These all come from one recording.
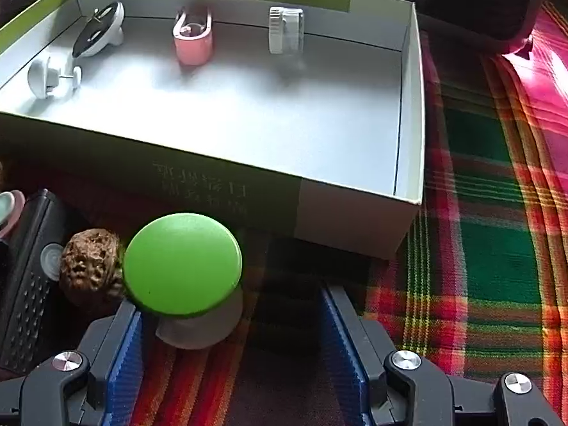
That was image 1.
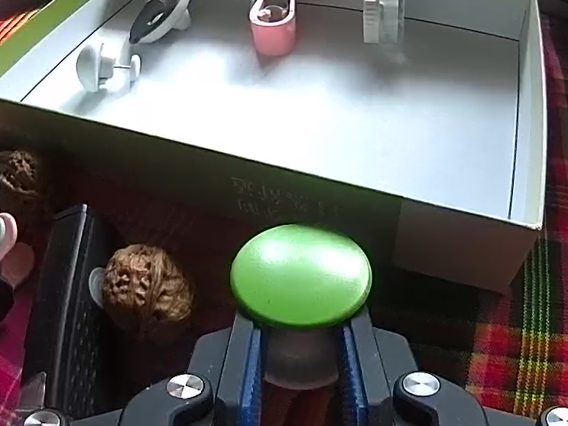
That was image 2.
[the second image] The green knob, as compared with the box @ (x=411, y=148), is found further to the left in the image.
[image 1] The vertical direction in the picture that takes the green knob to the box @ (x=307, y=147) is up.
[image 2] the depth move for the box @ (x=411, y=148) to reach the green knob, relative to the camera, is closer
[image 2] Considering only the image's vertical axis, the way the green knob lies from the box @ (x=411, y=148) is down.
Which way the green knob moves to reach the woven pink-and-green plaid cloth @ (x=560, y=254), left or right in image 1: right.
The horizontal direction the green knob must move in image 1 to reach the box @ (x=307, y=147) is right.
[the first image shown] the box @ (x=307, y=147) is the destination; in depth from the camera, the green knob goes farther
